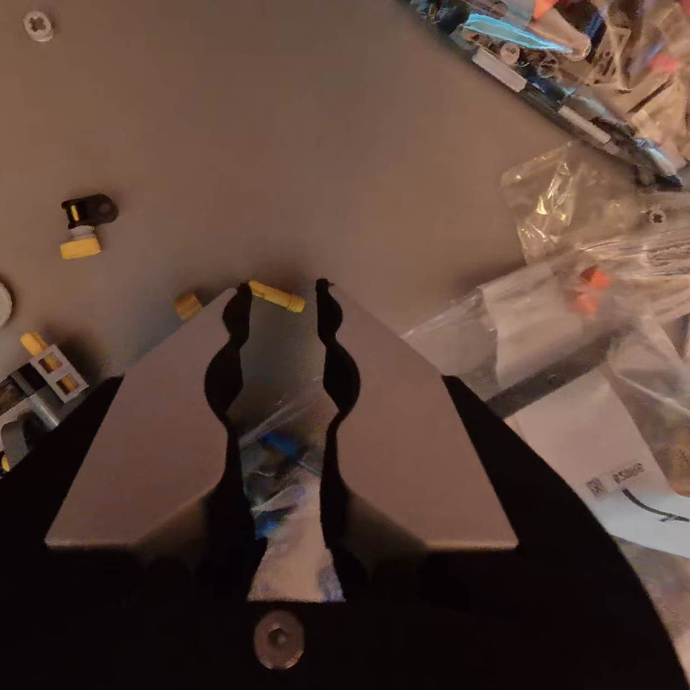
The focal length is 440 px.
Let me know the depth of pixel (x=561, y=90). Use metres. 0.174 metres
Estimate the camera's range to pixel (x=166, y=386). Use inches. 3.4 inches
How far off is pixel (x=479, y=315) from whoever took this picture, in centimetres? 18.2 centimetres
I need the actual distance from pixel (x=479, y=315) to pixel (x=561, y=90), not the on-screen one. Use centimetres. 8.7 centimetres
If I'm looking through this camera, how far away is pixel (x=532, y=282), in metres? 0.186 metres
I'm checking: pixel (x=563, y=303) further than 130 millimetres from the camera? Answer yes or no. yes
